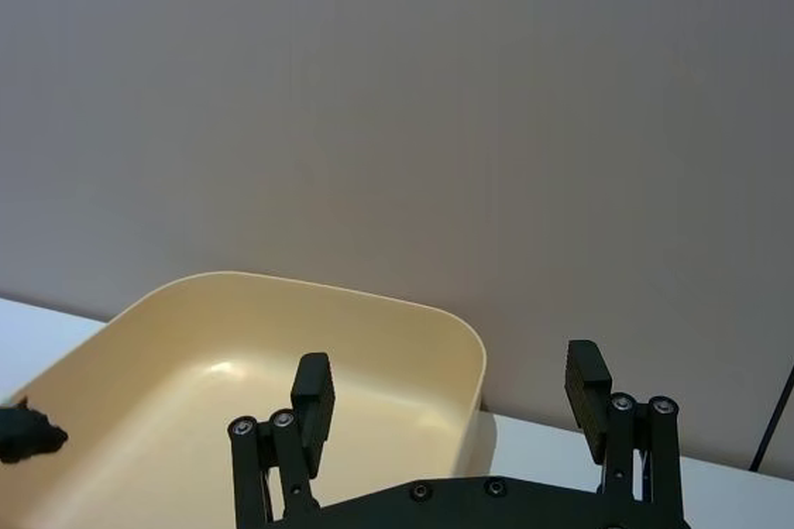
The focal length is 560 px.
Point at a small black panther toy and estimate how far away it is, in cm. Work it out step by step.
Position in the image: (21, 432)
Edge pixels: (16, 405), (29, 456)
Size in pixels = √((29 - 16)² + (456 - 405)²) = 53 px
True size ≈ 2.1 cm
Depth = focal length × true size / size in pixels = 560 × 2.1 / 53 = 22.2 cm
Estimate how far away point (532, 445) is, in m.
0.364
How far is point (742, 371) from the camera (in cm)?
31.5
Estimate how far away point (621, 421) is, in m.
0.147
